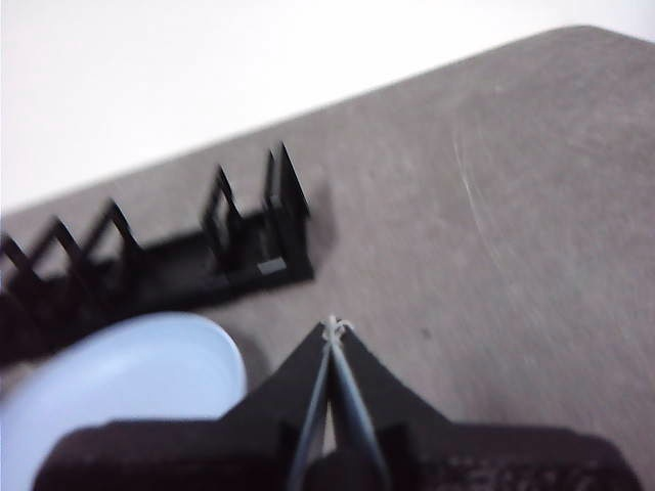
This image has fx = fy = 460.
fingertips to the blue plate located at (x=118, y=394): 0.273 m
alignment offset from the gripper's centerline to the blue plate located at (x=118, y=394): 0.158 m left / 0.153 m down
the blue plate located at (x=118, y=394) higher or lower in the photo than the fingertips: lower
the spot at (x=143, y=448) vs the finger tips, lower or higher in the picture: lower
